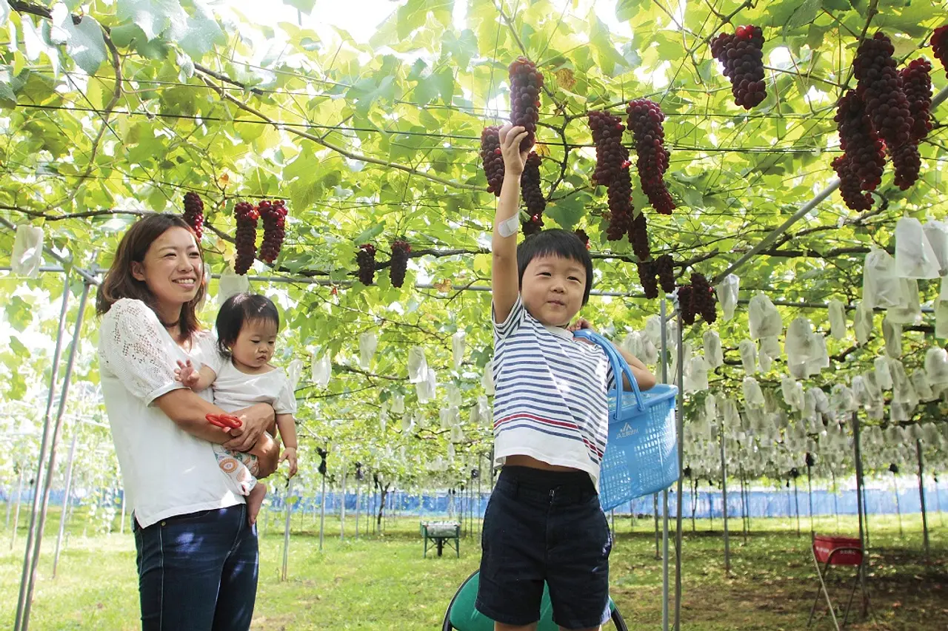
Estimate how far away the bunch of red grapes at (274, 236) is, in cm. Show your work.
Edges: (270, 200), (272, 264)
True size ≈ 27.1 cm
Apparent size = √((272 − 270)² + (264 − 200)²) = 64 px
Focal length ≈ 730 px
Distance from the camera = focal length × true size / apparent size = 730 × 27.1 / 64 = 309.1 cm
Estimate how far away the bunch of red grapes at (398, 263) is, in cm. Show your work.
Edges: (401, 238), (397, 288)
True size ≈ 25.1 cm
Apparent size = √((401 − 397)² + (288 − 238)²) = 50 px
Distance from the camera = focal length × true size / apparent size = 730 × 25.1 / 50 = 366.5 cm
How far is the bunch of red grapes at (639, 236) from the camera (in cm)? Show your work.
Edges: (638, 214), (643, 261)
True size ≈ 16.1 cm
Apparent size = √((643 − 638)² + (261 − 214)²) = 47 px
Distance from the camera = focal length × true size / apparent size = 730 × 16.1 / 47 = 250.1 cm
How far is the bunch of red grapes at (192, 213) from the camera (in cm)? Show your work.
Edges: (197, 193), (197, 240)
True size ≈ 19.1 cm
Apparent size = 240 − 193 = 47 px
Distance from the camera = focal length × true size / apparent size = 730 × 19.1 / 47 = 296.7 cm
